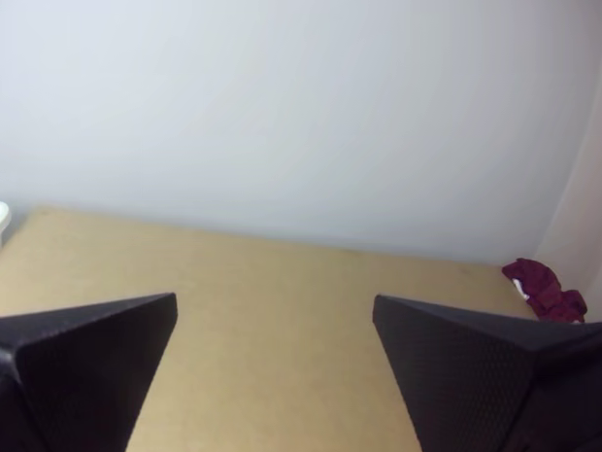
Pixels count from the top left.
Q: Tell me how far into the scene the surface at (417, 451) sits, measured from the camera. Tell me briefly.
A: Looks like 28.2 cm.
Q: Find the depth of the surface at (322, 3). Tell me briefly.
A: About 53.1 cm.
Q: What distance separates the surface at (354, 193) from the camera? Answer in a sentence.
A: I'd say 74.5 cm.
